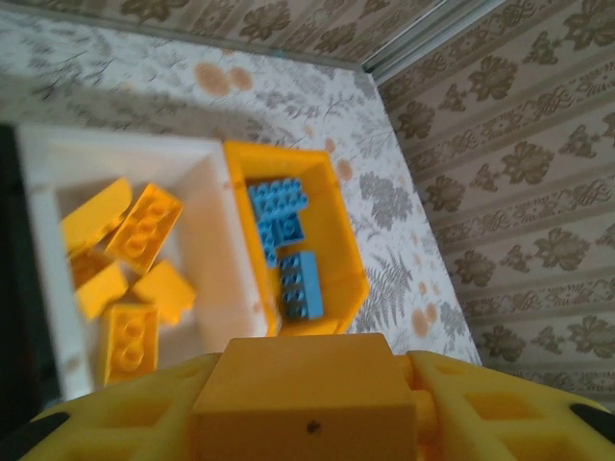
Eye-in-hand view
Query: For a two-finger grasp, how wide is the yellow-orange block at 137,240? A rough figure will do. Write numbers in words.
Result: three centimetres
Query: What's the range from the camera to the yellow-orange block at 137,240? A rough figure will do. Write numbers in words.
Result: twenty-seven centimetres
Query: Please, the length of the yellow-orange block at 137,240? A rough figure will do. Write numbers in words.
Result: six centimetres
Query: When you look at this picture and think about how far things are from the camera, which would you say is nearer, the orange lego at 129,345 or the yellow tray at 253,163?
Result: the orange lego
